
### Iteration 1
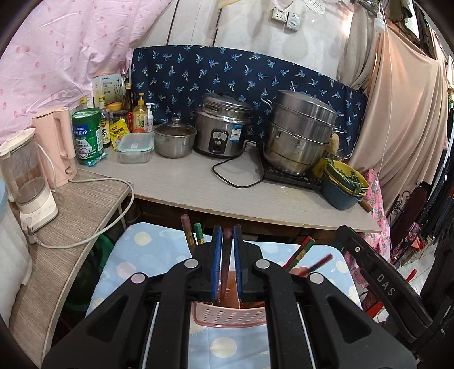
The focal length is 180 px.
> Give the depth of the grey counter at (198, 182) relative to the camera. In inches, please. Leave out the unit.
23.7
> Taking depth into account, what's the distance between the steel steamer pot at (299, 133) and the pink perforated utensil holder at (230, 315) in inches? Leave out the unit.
23.5

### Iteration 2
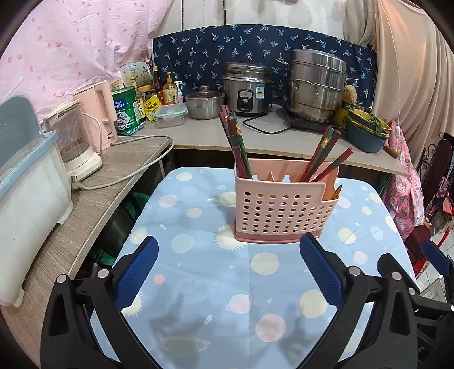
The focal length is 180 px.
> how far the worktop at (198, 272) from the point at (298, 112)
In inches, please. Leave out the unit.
28.5
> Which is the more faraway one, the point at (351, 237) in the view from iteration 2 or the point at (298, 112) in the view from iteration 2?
point at (298, 112) in the view from iteration 2
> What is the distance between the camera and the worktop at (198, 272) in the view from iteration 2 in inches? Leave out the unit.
10.7
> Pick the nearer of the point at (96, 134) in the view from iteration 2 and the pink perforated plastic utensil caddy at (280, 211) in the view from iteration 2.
pink perforated plastic utensil caddy at (280, 211) in the view from iteration 2
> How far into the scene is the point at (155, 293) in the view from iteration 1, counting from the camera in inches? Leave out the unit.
2.4
